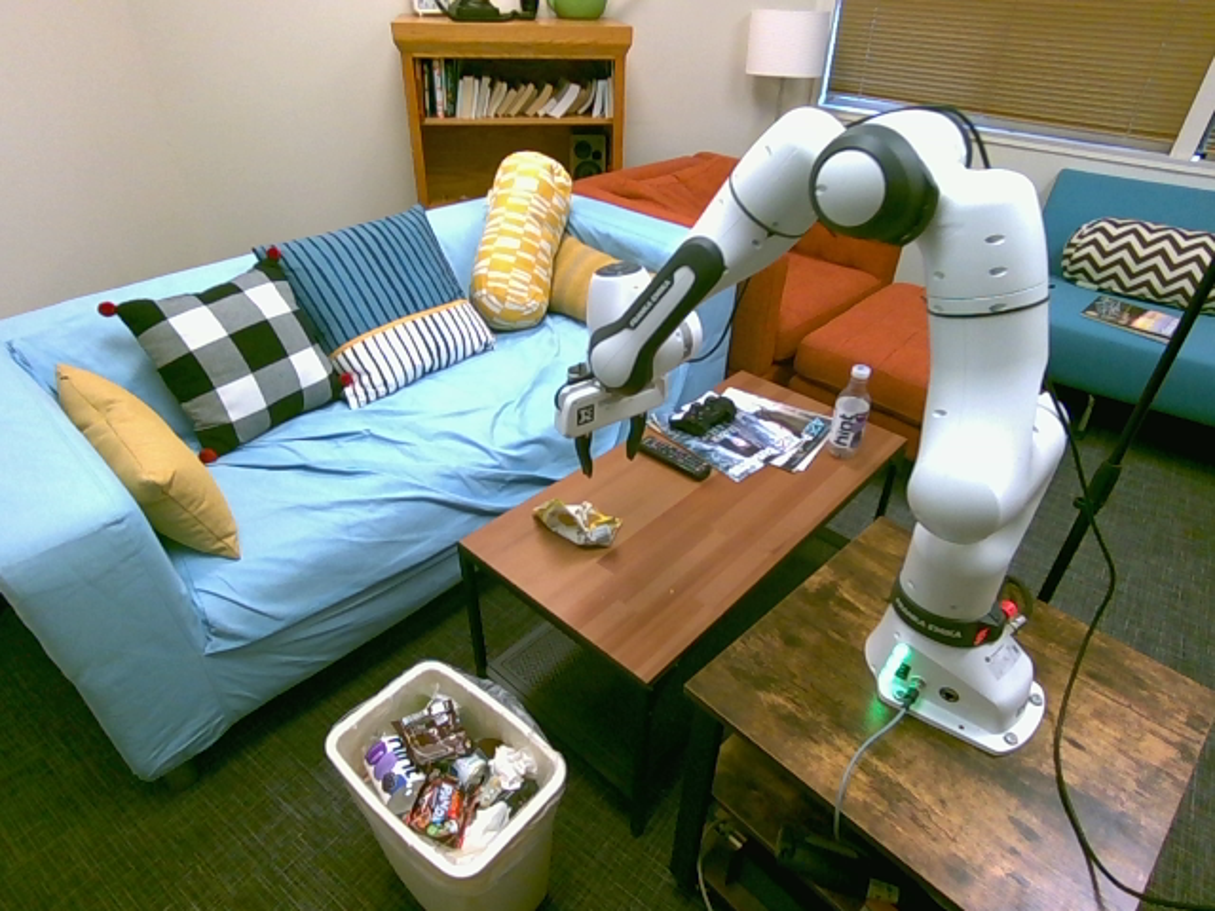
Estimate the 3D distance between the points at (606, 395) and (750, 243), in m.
0.376
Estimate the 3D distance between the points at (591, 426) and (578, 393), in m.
0.067
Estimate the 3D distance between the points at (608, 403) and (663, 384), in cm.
10.4
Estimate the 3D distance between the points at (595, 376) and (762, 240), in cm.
28.2
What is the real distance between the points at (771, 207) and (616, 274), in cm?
28.3
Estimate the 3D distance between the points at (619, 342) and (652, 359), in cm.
4.7
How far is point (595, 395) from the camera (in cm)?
113.9
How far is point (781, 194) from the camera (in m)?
0.798
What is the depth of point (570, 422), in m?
1.137
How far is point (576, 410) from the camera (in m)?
1.132
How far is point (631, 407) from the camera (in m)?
1.199
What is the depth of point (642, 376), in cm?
97.1
